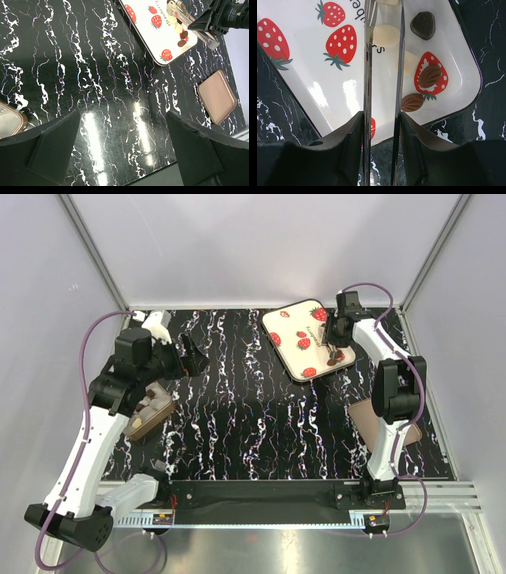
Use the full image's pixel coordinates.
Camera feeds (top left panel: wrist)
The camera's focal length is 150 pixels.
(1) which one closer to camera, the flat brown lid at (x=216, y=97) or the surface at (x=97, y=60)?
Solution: the surface at (x=97, y=60)
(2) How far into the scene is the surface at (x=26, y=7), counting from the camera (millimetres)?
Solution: 394 mm
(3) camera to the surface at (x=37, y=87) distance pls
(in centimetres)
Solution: 38.0 cm
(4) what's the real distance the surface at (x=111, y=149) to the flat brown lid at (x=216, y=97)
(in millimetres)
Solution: 506 mm
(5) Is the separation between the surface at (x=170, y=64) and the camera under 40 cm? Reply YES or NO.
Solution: NO
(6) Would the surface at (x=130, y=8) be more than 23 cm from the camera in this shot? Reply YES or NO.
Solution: YES
